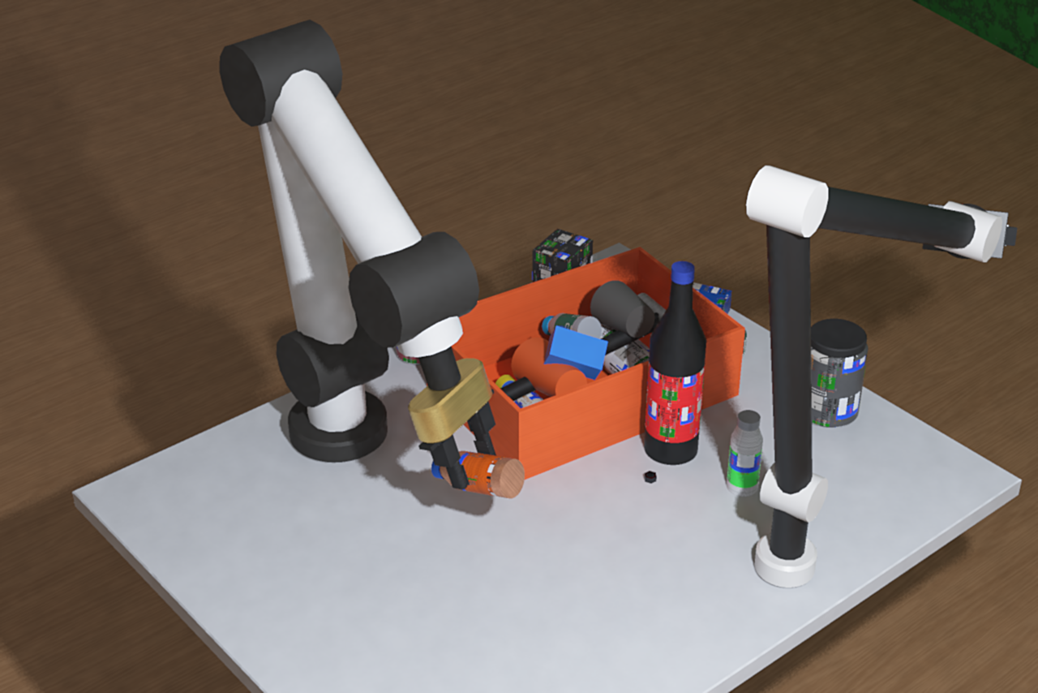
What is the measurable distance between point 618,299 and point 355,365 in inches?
16.02

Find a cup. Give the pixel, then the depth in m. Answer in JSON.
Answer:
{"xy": [622, 309], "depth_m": 2.392}

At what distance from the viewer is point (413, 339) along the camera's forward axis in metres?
1.972

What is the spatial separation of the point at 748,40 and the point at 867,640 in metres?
2.501

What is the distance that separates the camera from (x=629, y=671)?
1991 mm

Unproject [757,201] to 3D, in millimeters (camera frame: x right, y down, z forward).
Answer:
(245, -149, 1711)

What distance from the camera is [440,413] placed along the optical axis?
2.006 m

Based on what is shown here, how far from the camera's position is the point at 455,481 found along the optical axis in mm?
2074

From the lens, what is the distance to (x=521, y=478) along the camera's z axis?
2.081 m

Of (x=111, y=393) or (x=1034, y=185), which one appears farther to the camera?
(x=1034, y=185)

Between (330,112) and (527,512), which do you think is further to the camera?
(527,512)

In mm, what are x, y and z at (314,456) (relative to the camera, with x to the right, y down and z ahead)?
(-285, 153, 2311)

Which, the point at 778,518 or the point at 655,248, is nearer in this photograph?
the point at 778,518

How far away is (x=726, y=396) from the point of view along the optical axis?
95.68 inches

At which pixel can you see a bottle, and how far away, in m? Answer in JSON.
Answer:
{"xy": [488, 474], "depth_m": 2.060}

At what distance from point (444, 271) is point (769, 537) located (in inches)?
22.03

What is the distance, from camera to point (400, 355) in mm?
2507

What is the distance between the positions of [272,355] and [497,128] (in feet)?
3.835

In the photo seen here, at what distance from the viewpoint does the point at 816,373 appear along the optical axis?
2.334 m
